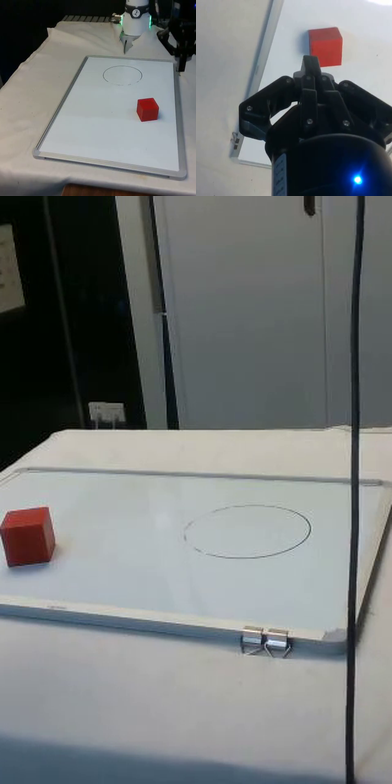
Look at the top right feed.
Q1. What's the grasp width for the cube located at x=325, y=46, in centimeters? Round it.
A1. 5

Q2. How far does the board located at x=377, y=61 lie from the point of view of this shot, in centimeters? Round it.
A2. 48

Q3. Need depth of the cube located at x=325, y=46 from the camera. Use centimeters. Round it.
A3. 40

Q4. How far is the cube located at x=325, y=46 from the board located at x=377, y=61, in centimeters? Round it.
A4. 14

